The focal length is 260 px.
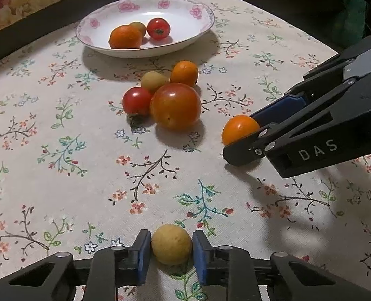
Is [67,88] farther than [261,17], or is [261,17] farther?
[261,17]

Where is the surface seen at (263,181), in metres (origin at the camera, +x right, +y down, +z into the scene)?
(0.060, 0.023, 0.190)

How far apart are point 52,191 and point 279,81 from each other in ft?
0.826

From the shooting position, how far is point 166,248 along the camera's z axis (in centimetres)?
13.6

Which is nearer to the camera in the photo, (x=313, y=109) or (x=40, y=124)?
(x=313, y=109)

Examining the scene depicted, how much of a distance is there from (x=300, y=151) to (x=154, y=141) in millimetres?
127

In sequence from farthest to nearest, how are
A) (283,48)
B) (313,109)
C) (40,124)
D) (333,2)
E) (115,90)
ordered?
(333,2) → (283,48) → (115,90) → (40,124) → (313,109)

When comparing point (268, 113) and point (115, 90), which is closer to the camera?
point (268, 113)

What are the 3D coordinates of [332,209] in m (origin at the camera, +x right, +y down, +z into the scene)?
(0.117, 0.043, 0.175)

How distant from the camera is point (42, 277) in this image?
7.2 centimetres

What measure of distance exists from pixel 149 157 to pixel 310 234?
0.137 m

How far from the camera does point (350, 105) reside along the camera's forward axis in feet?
0.308

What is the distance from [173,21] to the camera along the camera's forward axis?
335 mm

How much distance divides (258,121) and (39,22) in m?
0.357

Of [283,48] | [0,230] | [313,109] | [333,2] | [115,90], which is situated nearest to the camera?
[313,109]

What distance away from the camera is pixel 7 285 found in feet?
0.183

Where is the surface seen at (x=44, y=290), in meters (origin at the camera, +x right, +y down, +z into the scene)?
(-0.042, 0.041, 0.059)

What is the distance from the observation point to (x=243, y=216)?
0.172m

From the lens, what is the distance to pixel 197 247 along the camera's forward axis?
12.6 centimetres

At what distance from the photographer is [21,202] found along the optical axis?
172 millimetres

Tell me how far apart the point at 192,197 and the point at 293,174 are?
7.9 cm

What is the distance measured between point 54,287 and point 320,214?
0.182 metres

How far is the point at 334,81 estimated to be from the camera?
0.150 meters
